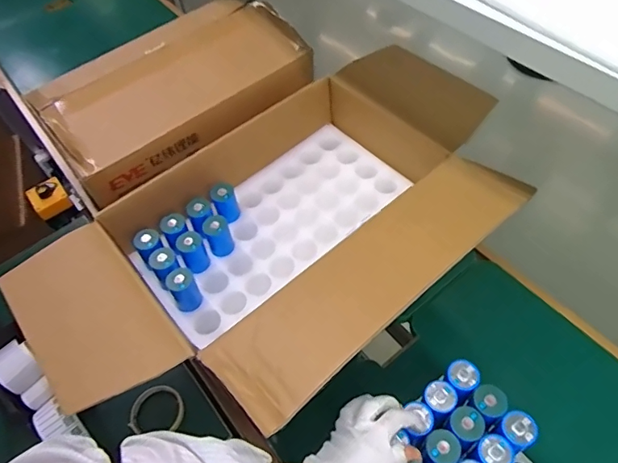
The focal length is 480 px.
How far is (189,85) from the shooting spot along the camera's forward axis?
0.887 m

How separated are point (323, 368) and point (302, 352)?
3.4 centimetres

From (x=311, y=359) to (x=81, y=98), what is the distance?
2.000 ft

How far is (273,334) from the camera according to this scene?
568mm

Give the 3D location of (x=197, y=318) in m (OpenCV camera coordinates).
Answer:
(-0.173, 0.134, 0.737)

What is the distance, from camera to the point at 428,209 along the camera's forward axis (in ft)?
2.080

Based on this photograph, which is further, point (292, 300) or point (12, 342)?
point (12, 342)

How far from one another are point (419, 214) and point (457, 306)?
27.5cm

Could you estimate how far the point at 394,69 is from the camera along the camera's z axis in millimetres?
842

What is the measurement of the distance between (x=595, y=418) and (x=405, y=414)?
0.385 m

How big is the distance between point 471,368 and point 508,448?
0.098 meters

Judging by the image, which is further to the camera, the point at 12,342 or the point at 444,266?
the point at 12,342

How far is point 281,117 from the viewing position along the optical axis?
848 millimetres

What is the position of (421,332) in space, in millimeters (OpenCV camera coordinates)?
(192, 172, 810)

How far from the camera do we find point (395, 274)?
57.3cm

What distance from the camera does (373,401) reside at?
0.556 meters

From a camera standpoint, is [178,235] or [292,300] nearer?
[292,300]

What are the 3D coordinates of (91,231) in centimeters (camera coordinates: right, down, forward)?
(-31.6, -0.1, 69.2)

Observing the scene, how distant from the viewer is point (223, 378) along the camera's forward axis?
54.4cm

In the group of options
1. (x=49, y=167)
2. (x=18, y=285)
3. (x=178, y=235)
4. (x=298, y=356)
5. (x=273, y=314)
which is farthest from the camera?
(x=49, y=167)

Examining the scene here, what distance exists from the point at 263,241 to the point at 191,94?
1.063ft

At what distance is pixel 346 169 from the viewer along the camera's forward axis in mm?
881

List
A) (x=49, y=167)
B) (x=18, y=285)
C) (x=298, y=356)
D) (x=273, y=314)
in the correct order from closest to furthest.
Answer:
(x=298, y=356), (x=273, y=314), (x=18, y=285), (x=49, y=167)
